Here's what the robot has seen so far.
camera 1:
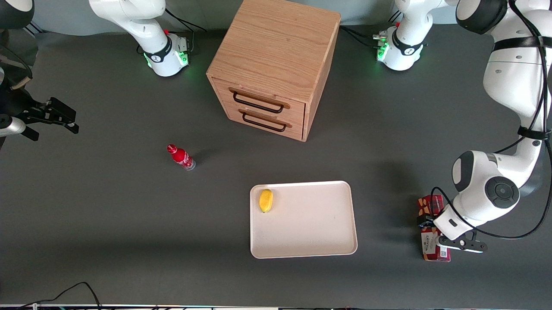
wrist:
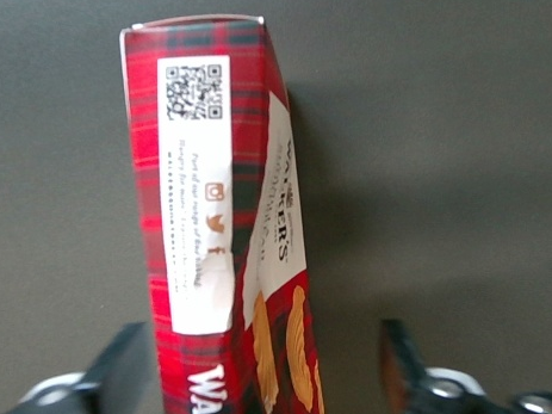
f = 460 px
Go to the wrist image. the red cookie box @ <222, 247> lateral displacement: left: 0.6 cm
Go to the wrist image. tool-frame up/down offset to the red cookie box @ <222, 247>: up: 4.3 cm
